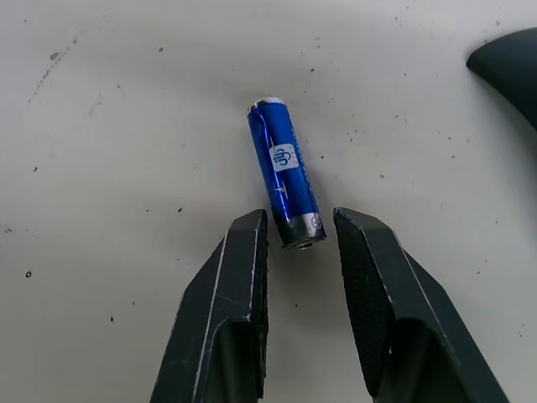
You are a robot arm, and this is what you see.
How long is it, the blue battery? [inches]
1.9
